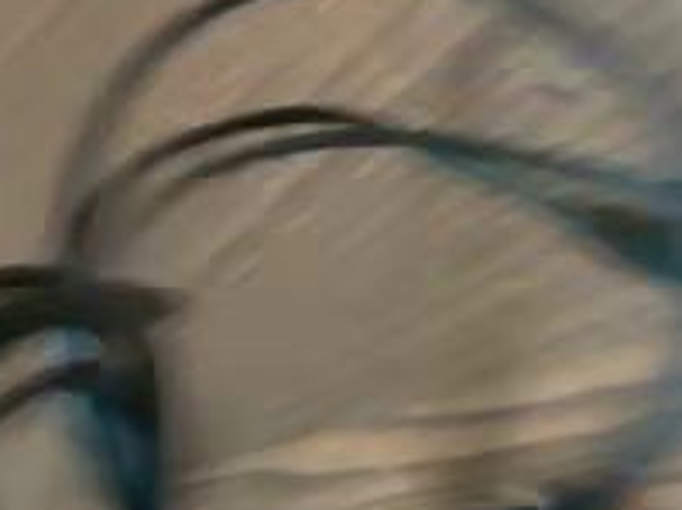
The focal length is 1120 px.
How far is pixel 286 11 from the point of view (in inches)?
14.30

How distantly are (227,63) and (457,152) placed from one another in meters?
0.109

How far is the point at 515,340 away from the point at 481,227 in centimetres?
3.2

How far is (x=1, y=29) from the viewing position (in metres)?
0.511

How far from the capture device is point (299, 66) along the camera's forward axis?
1.172 feet

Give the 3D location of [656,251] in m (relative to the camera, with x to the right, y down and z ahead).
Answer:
(0.072, -0.001, 0.268)

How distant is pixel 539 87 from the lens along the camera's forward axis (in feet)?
0.957

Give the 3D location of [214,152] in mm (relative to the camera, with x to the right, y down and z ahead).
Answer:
(-45, -36, 390)

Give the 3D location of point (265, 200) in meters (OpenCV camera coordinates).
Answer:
(-0.026, -0.018, 0.370)

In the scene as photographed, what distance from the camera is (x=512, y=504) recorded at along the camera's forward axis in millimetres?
298

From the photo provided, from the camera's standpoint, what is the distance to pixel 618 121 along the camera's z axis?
0.903 feet

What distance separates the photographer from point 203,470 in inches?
15.46

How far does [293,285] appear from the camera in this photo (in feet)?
1.179

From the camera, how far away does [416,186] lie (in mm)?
322

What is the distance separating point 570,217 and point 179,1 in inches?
7.36

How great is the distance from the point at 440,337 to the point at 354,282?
37mm
